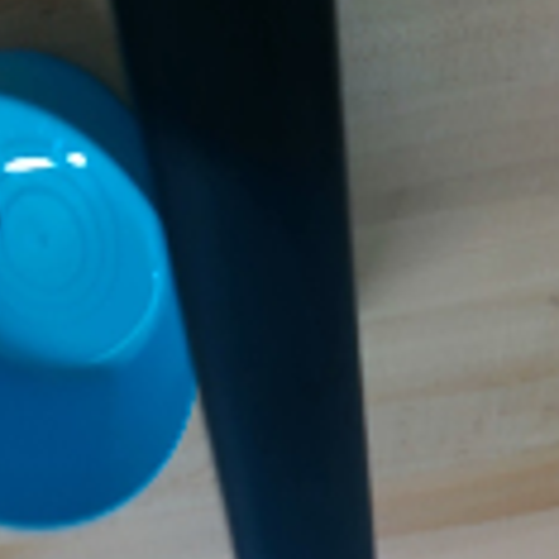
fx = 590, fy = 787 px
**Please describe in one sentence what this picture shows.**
The picture shows a glossy blue rounded object, resembling an upturned cup or bowl, partly in view at the left beside a broad, dark bar that crosses the frame above a pale wood-grained surface.

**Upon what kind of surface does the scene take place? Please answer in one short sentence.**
The scene takes place on a pale surface with a wood grain.

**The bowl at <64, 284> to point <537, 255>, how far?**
7.1 inches

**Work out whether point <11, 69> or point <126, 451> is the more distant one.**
point <126, 451>

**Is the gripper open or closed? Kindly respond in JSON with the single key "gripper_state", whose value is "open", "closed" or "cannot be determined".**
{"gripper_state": "cannot be determined"}

